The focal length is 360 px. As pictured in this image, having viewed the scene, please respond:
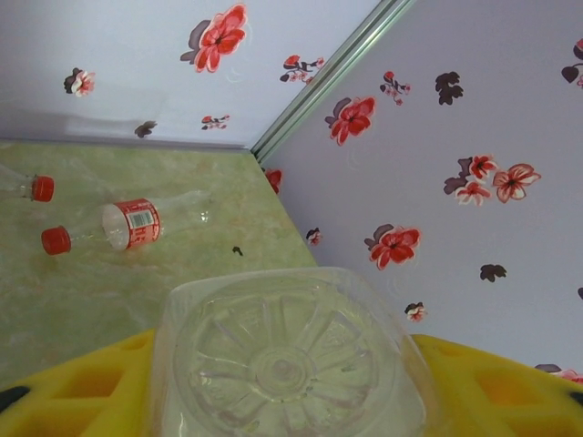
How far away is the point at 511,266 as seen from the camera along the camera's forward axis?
610mm

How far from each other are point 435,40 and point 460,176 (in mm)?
246

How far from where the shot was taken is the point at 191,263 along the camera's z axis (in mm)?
545

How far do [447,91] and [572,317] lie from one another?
16.82 inches

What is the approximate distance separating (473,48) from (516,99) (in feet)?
0.37

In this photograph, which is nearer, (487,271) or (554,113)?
(554,113)

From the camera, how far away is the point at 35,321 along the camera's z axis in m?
0.37

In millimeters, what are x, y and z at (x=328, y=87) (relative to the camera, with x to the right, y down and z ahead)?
(78, -276, 757)

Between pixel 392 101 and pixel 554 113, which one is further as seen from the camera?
pixel 392 101

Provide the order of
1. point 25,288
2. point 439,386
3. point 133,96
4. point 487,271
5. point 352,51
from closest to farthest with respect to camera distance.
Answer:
point 439,386 < point 25,288 < point 133,96 < point 487,271 < point 352,51

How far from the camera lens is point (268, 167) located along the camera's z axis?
892mm

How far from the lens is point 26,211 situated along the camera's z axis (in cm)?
42.9

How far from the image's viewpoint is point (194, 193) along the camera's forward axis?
563mm

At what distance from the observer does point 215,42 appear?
1.754 feet

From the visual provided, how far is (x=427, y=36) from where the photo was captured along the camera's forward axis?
64.1cm

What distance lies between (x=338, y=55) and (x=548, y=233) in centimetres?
49.8

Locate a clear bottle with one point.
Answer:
(281, 356)

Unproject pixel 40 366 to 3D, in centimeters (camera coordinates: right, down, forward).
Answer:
(-25.1, 14.8, 35.4)
